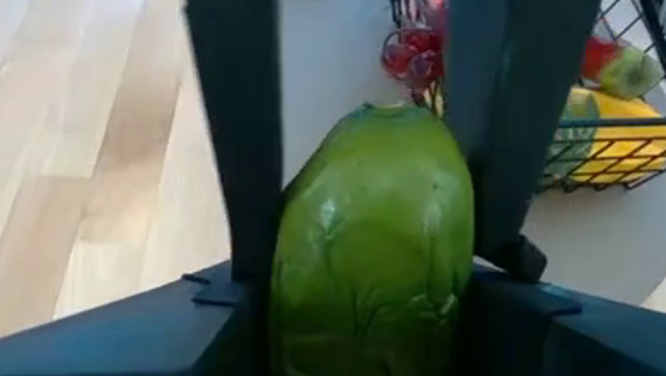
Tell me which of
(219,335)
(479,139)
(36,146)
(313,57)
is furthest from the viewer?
(313,57)

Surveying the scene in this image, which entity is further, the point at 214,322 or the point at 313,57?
the point at 313,57

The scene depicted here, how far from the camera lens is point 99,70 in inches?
17.27

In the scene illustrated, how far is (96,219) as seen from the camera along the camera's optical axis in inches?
14.81

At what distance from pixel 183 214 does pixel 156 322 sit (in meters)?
0.339

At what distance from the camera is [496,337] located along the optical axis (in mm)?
77

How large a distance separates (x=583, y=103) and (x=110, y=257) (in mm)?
332

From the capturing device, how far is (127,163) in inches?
15.82

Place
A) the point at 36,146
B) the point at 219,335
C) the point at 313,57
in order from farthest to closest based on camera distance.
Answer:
the point at 313,57
the point at 36,146
the point at 219,335

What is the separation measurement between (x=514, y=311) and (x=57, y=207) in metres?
0.372

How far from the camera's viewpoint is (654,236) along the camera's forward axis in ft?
1.425

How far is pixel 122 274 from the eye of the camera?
360 mm

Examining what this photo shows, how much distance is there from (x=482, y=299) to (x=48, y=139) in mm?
399

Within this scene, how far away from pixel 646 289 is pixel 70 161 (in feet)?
1.407

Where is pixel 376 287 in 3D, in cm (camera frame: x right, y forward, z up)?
(0.6, 8.2, -1.5)

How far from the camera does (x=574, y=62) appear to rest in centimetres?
7.9

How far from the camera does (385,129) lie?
0.085m

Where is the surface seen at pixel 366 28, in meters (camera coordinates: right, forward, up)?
(0.029, 0.503, 0.145)

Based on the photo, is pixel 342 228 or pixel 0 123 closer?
pixel 342 228

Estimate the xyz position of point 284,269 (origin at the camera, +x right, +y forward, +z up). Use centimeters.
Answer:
(-0.7, 8.3, -1.2)

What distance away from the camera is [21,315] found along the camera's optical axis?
1.104 ft

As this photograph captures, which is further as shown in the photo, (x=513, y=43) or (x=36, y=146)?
(x=36, y=146)

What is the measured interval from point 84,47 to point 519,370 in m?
0.464
